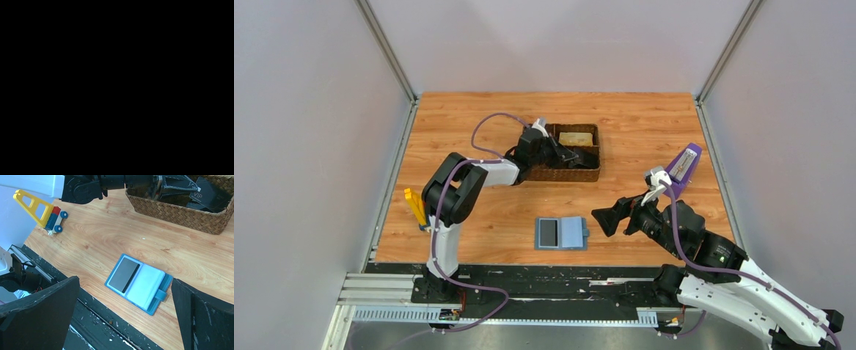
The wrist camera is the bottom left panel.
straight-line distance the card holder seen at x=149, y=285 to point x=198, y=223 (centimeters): 18.2
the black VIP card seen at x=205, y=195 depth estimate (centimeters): 34.2
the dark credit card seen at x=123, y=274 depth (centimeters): 41.4
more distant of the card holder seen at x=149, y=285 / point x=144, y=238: point x=144, y=238
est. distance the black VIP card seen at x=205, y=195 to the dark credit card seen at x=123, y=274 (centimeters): 27.4
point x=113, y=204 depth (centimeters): 54.8
